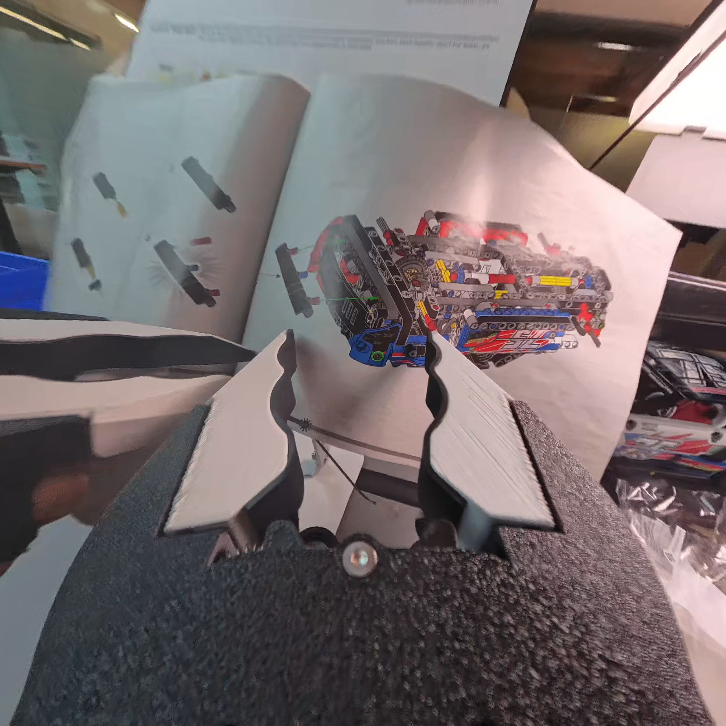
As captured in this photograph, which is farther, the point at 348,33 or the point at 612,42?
the point at 612,42

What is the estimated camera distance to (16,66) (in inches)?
141.77

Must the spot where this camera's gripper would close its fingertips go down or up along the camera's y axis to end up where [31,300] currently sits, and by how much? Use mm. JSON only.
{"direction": "up", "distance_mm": 87}

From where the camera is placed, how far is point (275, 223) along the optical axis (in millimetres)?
189

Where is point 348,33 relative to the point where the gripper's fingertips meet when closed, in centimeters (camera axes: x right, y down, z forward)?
(-0.9, -20.0, 4.6)

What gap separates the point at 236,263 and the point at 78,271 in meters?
0.135

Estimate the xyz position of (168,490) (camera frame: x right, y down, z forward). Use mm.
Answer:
(-42, 28, 67)

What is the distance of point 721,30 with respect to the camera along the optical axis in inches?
7.24

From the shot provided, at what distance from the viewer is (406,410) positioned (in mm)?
155

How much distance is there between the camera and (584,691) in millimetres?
39

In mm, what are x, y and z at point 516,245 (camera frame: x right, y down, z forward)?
(81, -63, 162)

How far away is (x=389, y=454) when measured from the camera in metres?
0.153

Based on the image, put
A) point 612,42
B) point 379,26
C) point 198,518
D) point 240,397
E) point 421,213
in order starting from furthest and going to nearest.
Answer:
point 612,42
point 379,26
point 421,213
point 240,397
point 198,518

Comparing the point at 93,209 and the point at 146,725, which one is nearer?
the point at 146,725

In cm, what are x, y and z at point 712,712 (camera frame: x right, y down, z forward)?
(23.1, 23.1, 20.2)

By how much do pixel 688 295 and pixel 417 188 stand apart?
26.2 cm

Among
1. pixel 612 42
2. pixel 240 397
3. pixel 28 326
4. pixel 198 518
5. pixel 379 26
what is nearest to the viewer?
pixel 198 518

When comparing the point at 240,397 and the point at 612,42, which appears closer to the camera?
the point at 240,397

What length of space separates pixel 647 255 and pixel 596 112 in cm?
423.6

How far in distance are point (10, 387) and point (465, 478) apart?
5.12 inches

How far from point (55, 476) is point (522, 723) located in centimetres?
12.1

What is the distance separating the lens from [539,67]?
2972 millimetres

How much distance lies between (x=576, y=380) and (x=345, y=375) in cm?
12.4

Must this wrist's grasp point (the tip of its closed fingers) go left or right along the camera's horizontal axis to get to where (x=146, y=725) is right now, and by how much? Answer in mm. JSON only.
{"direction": "left", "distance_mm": 26}

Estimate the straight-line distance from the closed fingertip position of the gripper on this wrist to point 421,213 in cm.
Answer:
7.2

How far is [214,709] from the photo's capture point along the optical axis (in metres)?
0.037

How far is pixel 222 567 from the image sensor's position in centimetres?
5.0
